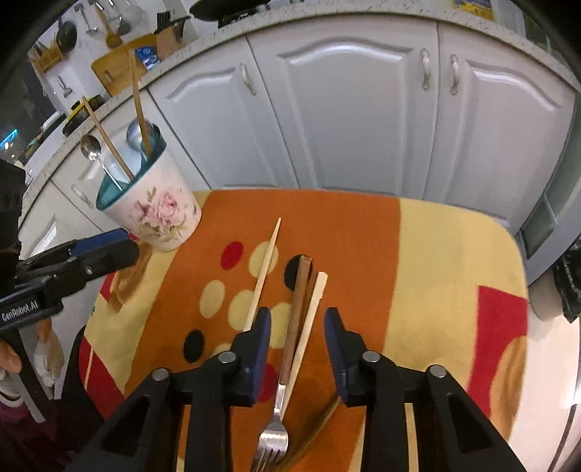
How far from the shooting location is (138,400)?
50mm

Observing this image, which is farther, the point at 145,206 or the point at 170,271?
the point at 170,271

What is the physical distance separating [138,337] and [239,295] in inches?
6.10

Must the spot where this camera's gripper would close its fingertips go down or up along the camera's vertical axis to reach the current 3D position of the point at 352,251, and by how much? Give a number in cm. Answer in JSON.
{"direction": "up", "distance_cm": 4.3}

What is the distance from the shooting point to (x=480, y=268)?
6.21 inches

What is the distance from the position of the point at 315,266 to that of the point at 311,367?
3.59 inches

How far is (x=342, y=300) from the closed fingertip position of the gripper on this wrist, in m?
0.069

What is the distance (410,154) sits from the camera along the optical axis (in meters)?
0.517

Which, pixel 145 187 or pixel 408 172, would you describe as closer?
pixel 145 187

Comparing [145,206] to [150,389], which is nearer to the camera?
[150,389]

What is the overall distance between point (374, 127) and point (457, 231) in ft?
1.457

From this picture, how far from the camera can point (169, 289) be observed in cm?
24.2

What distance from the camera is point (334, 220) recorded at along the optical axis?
0.749 feet

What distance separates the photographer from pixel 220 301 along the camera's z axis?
0.707 feet

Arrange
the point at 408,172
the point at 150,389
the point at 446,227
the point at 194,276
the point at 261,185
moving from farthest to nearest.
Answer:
the point at 261,185 → the point at 408,172 → the point at 194,276 → the point at 446,227 → the point at 150,389

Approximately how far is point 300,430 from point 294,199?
23.8cm

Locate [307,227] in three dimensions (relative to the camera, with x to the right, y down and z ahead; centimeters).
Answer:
(1.6, -3.3, 23.4)

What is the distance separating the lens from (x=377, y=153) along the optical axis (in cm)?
56.1

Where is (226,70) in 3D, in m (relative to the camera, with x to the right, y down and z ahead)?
(-0.182, -0.519, 0.437)

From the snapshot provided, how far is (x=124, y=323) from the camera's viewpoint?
236 mm

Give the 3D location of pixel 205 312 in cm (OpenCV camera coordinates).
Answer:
(-8.9, 5.5, 21.4)

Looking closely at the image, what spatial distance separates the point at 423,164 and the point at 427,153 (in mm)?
44

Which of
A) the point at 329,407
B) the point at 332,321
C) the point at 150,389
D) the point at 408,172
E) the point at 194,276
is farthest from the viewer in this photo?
the point at 408,172

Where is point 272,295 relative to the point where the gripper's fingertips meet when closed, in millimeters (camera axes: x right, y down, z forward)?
(-20, -2, 75)

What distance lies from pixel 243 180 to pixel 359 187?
0.469 m

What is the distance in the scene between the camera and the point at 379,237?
205 millimetres

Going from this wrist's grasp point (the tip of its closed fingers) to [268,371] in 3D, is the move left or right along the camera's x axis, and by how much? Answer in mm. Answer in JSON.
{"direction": "left", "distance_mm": 21}
